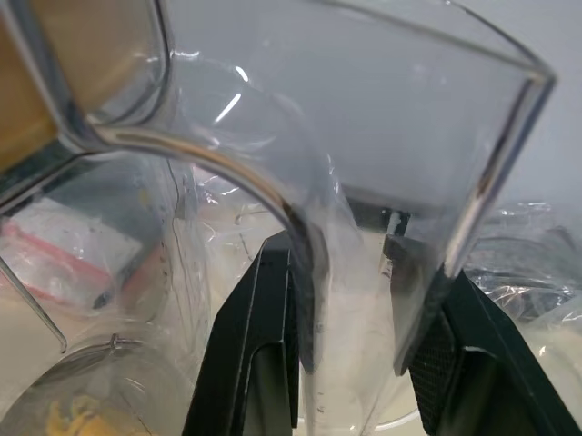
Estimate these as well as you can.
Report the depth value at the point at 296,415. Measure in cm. 8.7 cm
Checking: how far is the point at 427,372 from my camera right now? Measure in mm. 65 mm
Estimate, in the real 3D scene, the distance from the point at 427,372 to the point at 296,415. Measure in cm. 3.8 cm
